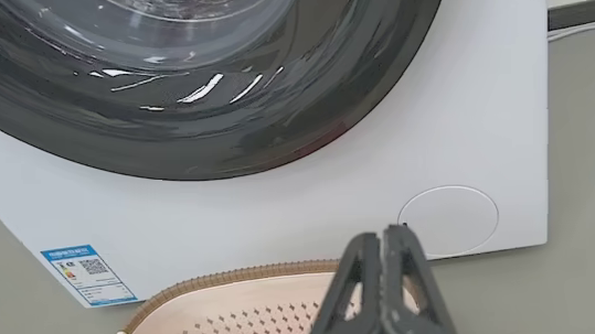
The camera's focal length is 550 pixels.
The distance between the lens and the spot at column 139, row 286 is 71.7 cm.
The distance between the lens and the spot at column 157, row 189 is 59.5 cm.
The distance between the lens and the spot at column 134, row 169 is 54.0 cm.
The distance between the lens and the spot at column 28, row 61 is 49.6 cm.
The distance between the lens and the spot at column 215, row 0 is 47.2 cm.
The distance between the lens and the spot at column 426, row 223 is 58.1 cm.
